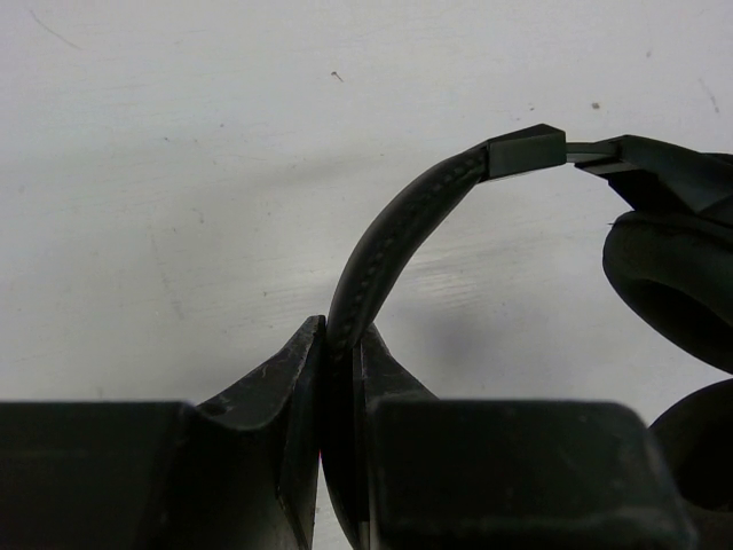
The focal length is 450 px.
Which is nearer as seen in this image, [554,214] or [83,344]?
[83,344]

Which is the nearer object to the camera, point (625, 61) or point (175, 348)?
point (175, 348)

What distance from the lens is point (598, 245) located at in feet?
1.09

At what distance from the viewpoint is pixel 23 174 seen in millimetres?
280

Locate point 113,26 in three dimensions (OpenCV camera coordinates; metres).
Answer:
(-0.166, -0.172, 0.302)

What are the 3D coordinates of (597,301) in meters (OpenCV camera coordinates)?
(0.175, 0.017, 0.326)

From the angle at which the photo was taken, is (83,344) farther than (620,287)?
Yes

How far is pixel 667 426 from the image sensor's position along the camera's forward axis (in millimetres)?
154

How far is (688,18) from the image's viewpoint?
1.240 ft

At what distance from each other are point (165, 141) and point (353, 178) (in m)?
0.13

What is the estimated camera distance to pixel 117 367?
271mm

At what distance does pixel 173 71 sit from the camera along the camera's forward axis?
0.997ft

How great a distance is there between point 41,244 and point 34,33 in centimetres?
14.3

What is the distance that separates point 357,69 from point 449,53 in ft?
0.24

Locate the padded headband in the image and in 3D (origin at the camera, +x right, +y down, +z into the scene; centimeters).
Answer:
(401, 224), at (1.2, -1.5, 12.0)

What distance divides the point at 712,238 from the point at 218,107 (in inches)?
11.24

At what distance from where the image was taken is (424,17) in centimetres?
33.9

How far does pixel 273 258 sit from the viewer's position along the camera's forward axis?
11.63 inches
